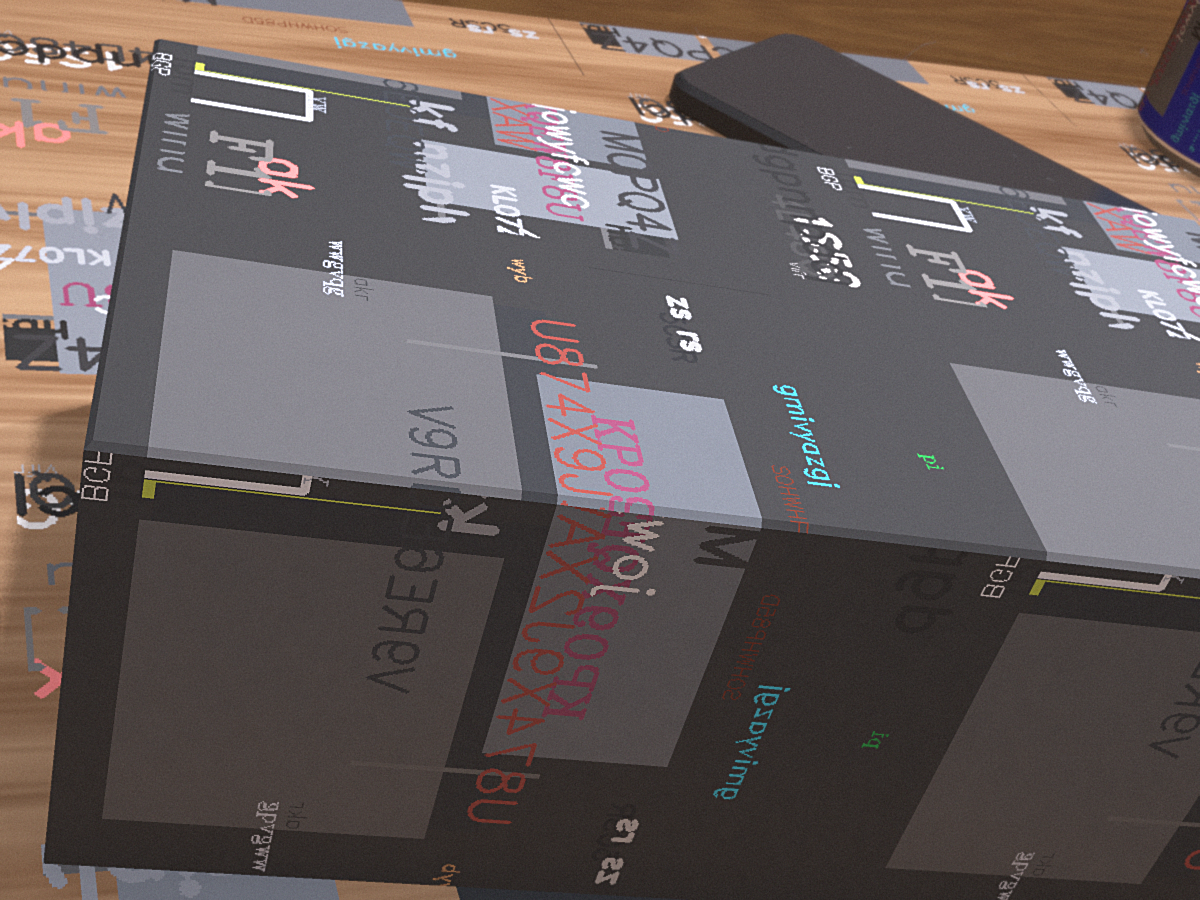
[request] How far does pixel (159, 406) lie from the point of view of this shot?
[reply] 7 inches
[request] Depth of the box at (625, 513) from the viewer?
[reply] 8 inches
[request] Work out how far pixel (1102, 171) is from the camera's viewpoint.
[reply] 19 inches
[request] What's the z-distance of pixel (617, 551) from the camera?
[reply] 8 inches
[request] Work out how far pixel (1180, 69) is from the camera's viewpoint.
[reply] 20 inches
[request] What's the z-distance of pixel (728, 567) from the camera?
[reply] 8 inches
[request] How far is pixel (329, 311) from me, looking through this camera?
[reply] 8 inches
